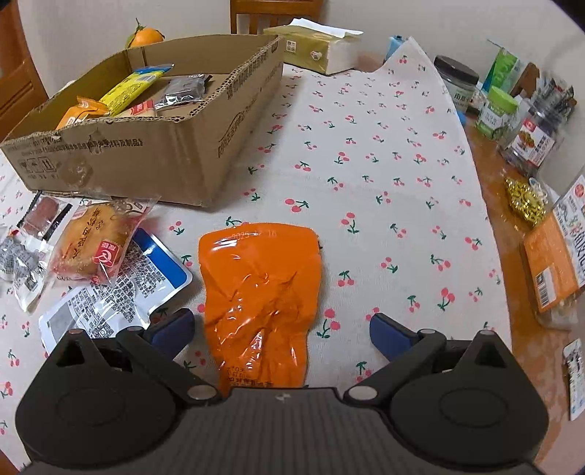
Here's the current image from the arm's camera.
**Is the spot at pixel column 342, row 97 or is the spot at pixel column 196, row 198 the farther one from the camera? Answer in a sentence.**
The more distant is the spot at pixel column 342, row 97.

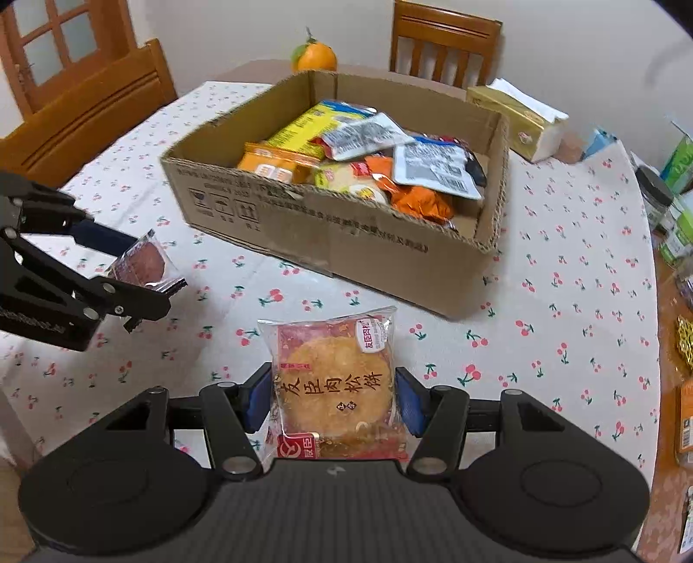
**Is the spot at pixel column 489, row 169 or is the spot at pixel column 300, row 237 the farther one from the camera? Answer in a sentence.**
The more distant is the spot at pixel column 489, row 169.

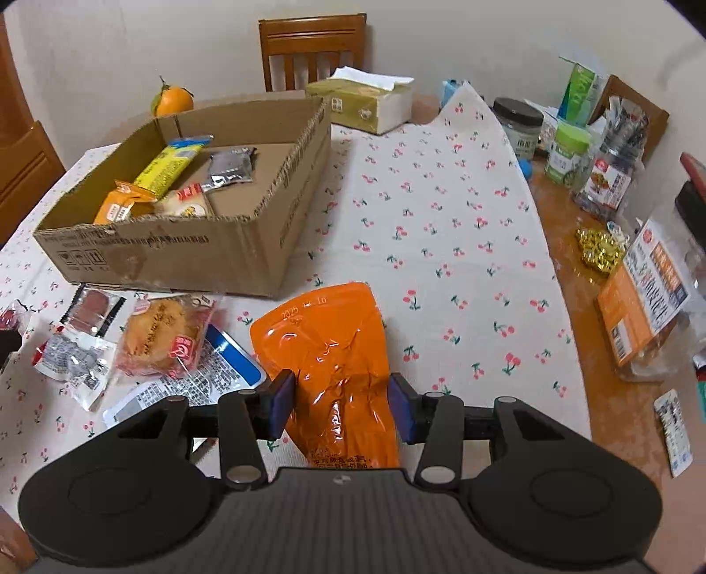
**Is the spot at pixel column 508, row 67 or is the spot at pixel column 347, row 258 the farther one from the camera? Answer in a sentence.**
The more distant is the spot at pixel column 508, row 67.

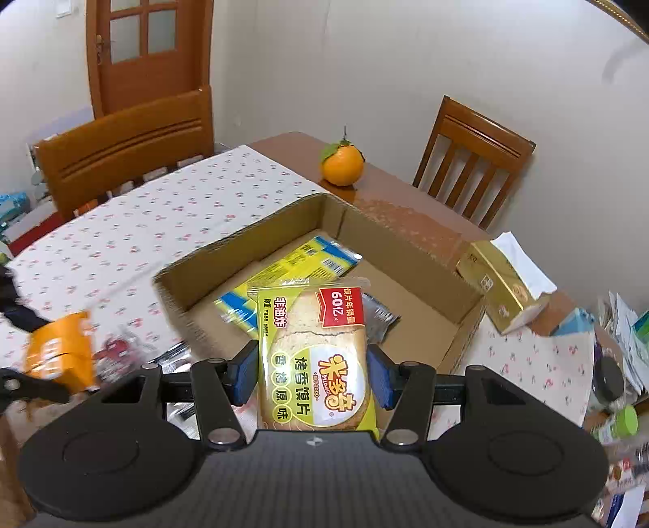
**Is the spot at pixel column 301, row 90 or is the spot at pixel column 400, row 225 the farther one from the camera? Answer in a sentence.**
The more distant is the spot at pixel column 301, row 90.

